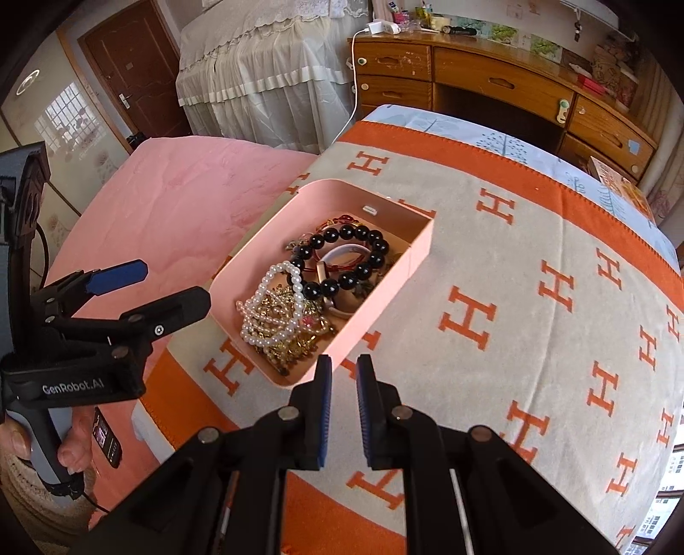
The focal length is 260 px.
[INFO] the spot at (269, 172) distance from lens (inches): 22.1
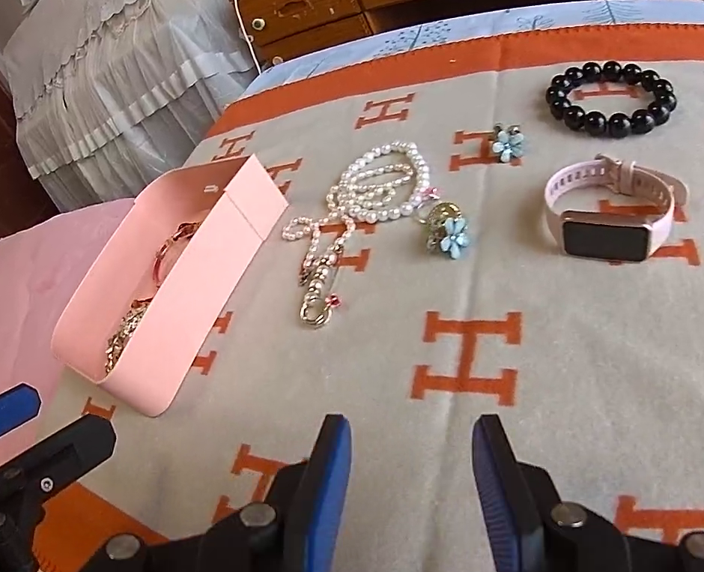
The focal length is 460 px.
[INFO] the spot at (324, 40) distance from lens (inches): 41.5
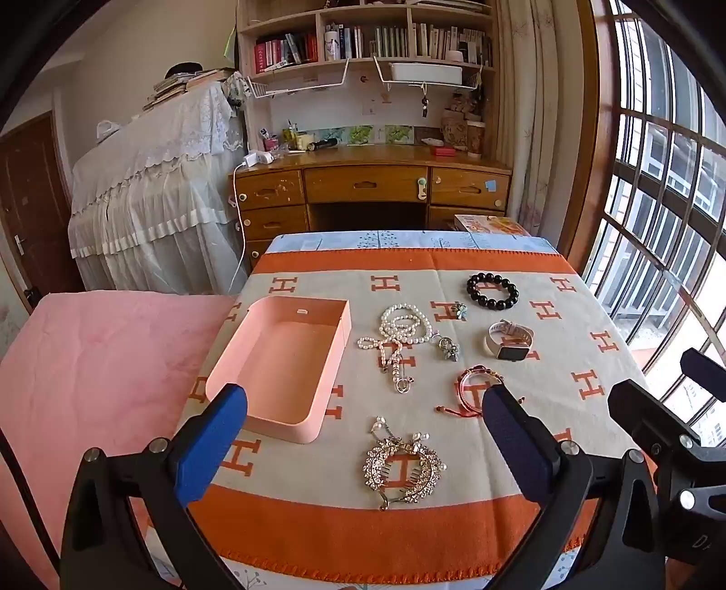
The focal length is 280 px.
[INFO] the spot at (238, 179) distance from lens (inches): 39.8
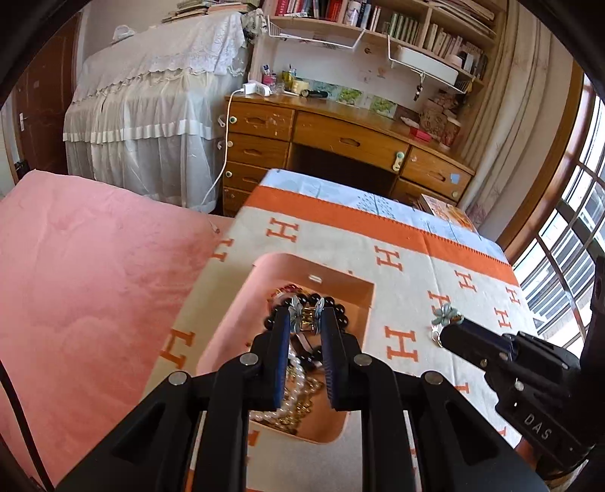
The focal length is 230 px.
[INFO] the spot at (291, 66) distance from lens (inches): 41.8
